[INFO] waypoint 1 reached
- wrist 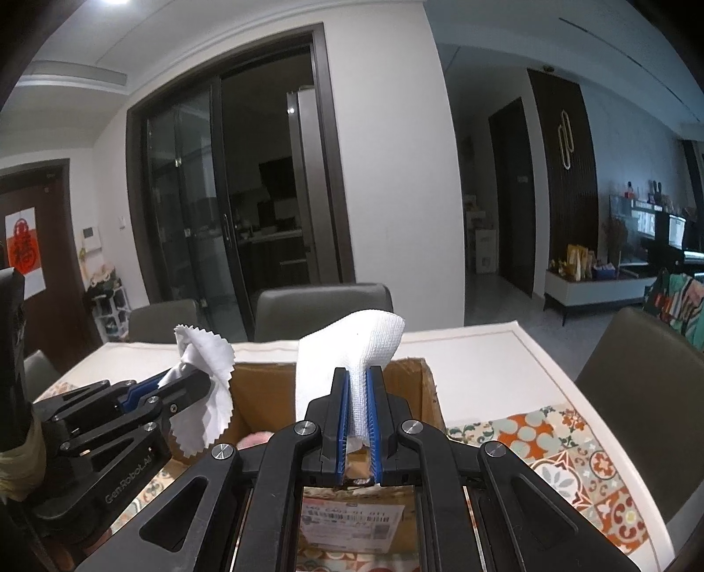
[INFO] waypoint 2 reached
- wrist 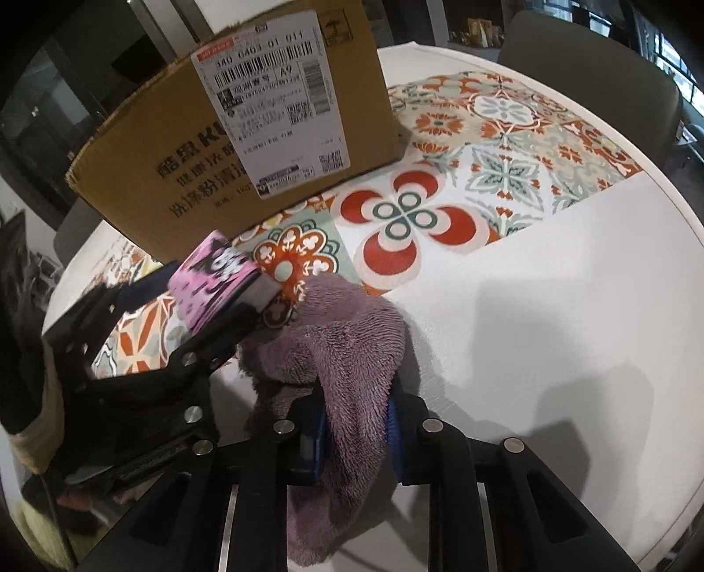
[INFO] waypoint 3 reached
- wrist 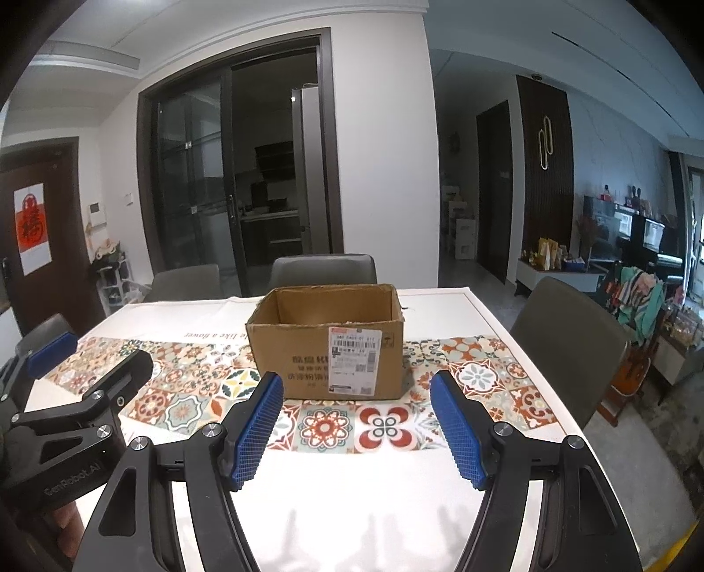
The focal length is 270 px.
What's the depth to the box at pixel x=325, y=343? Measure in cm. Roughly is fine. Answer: 38 cm
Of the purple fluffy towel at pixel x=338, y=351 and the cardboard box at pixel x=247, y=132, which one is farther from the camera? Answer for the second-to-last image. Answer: The cardboard box
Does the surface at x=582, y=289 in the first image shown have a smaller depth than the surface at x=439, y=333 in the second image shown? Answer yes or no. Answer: No
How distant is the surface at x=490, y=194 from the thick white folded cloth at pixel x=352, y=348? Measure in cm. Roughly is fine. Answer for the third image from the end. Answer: 363 cm
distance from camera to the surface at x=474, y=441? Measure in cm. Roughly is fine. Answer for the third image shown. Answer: 7 cm
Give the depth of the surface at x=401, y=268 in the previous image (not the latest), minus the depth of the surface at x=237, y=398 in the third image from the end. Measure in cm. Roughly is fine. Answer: -14 cm
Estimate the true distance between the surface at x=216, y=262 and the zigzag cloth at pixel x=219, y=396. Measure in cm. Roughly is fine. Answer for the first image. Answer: 167 cm
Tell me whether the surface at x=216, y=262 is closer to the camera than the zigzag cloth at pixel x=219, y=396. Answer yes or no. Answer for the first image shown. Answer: No
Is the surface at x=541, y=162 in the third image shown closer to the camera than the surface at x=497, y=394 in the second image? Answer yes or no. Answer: No
